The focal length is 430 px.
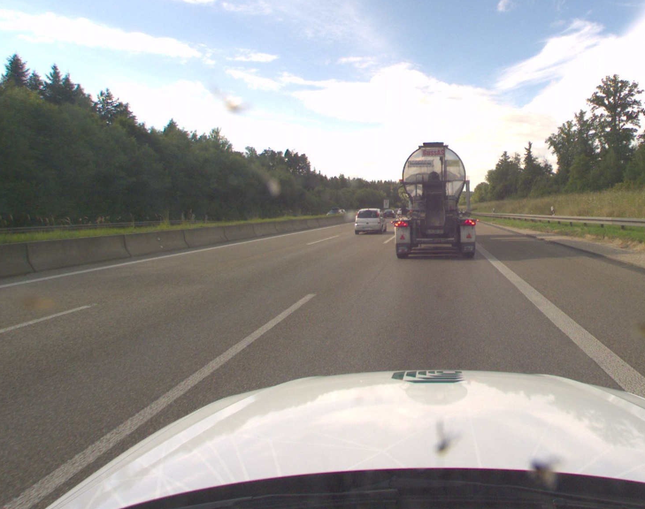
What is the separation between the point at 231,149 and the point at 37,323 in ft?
232

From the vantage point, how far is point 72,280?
1161 centimetres

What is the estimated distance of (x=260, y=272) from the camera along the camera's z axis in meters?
11.3

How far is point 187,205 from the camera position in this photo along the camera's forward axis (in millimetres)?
60928

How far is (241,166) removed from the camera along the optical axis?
72.9m

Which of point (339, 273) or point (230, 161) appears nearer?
point (339, 273)

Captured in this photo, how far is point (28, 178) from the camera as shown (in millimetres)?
40779

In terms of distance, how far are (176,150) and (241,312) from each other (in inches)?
2279

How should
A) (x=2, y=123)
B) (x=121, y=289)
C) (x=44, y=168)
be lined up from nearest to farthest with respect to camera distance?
1. (x=121, y=289)
2. (x=2, y=123)
3. (x=44, y=168)

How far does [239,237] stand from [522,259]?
16.6 metres

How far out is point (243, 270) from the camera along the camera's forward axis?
12.0 metres

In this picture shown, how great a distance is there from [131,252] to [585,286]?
14.9 m

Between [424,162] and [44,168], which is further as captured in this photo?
[44,168]

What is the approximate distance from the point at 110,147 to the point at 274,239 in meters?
31.4

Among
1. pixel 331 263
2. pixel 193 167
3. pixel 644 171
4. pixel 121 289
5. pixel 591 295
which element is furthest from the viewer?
pixel 644 171

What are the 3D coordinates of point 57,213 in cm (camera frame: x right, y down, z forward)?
(-2148, -379, 4233)

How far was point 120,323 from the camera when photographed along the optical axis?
688 cm

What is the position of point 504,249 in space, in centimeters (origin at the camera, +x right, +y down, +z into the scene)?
(648, -13, 1423)

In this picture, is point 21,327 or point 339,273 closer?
point 21,327

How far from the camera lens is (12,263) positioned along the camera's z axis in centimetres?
1296

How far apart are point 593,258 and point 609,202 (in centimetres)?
1633

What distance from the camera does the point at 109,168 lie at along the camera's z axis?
4708cm

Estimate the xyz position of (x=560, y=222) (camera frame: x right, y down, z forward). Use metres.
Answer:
(14.33, -1.75, 23.34)
